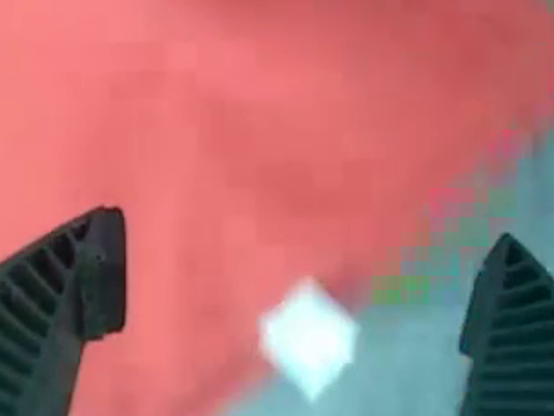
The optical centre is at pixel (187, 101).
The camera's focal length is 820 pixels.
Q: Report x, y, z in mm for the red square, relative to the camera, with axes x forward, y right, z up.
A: [198, -14, 9]
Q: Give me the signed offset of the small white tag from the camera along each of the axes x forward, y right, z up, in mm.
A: [203, 31, -58]
